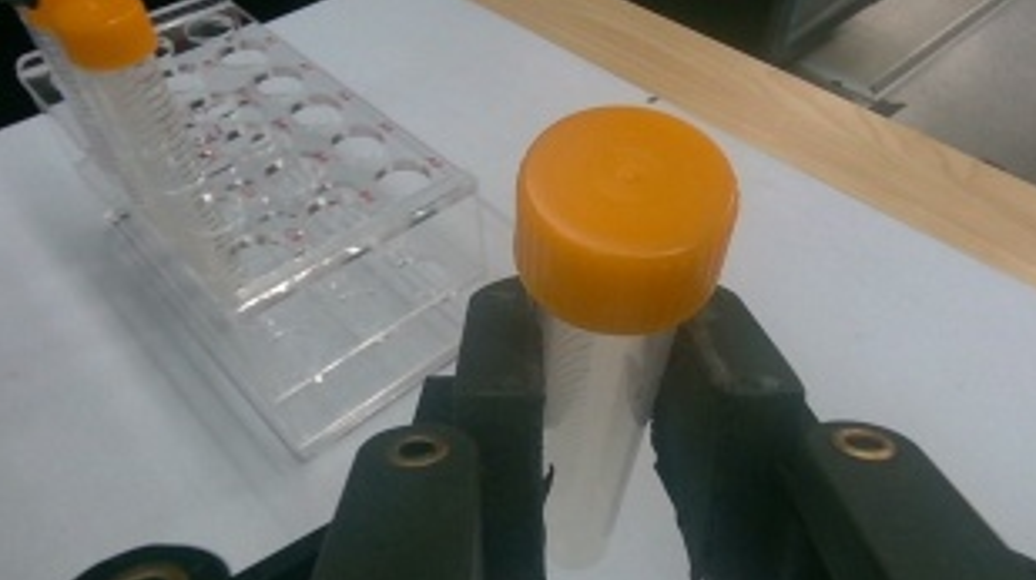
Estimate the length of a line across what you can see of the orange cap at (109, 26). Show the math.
Physical size ≈ 2.1 cm
Endpoints: (64, 49), (142, 10)
Apparent size = √((142 - 64)² + (49 - 10)²) = 87 px
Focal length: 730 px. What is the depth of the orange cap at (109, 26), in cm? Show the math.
Depth = focal length × physical size / apparent size = 730 × 2.1 / 87 = 17.6 cm
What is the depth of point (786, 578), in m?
0.078
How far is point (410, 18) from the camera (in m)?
0.415
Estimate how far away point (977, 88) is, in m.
1.671
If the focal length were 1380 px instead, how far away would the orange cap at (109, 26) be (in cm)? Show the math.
Depth = focal length × physical size / apparent size = 1380 × 2.1 / 87 = 33.3 cm
